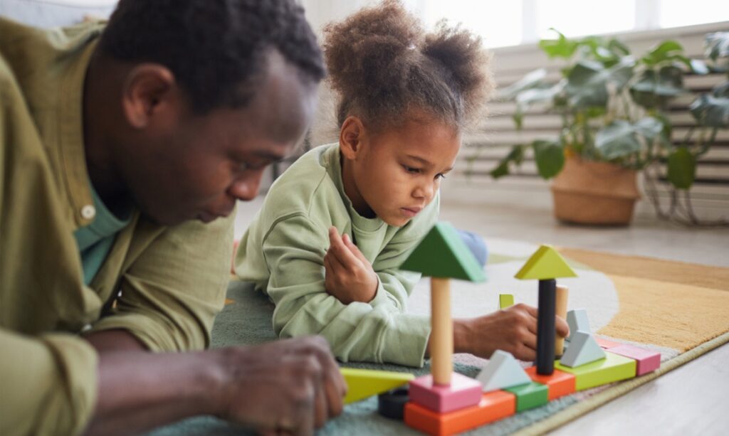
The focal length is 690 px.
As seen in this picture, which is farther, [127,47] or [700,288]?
[700,288]

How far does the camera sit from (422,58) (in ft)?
3.82

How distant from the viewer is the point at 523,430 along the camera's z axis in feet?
2.47

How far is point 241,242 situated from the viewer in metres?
1.52

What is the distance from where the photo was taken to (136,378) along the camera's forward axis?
561 millimetres

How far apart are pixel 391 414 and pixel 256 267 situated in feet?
2.16

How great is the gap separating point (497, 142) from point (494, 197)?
0.29m

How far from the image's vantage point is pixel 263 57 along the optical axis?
0.67 meters

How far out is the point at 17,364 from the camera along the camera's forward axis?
0.50 m

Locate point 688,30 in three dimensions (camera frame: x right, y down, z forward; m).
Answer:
(1.34, -0.78, 2.86)

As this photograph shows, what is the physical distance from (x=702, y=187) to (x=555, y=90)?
73 cm

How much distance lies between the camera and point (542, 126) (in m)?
3.44

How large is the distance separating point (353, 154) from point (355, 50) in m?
0.18

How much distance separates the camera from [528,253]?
2070mm

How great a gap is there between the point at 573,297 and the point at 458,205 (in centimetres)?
223

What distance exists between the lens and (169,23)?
66cm

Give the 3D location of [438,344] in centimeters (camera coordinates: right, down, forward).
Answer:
(8, 14, 74)

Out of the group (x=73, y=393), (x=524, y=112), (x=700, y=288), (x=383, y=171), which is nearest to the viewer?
(x=73, y=393)

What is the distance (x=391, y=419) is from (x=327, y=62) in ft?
2.24

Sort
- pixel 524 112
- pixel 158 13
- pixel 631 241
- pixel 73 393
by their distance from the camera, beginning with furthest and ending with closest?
pixel 524 112
pixel 631 241
pixel 158 13
pixel 73 393

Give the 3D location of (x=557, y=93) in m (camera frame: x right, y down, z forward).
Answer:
(0.79, -0.51, 2.84)

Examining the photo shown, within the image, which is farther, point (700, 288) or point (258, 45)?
point (700, 288)

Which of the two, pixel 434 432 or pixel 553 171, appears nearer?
pixel 434 432
